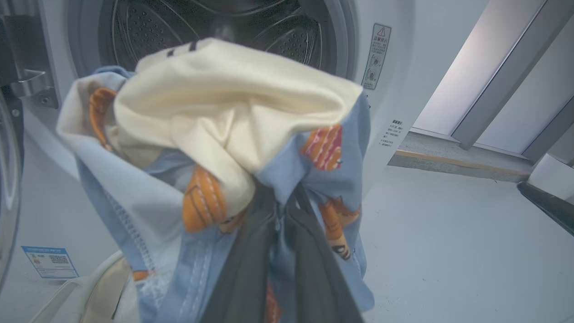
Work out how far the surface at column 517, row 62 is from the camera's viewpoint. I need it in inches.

About 45.9 inches.

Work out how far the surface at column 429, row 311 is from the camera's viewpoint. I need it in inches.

About 25.4 inches.

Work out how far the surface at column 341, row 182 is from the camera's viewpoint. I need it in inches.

About 3.9 inches.

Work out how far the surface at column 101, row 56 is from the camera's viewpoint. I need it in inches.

About 9.2 inches.

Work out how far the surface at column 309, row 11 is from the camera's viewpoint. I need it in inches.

About 9.9 inches.

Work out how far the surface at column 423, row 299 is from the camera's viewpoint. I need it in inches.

About 26.5 inches.

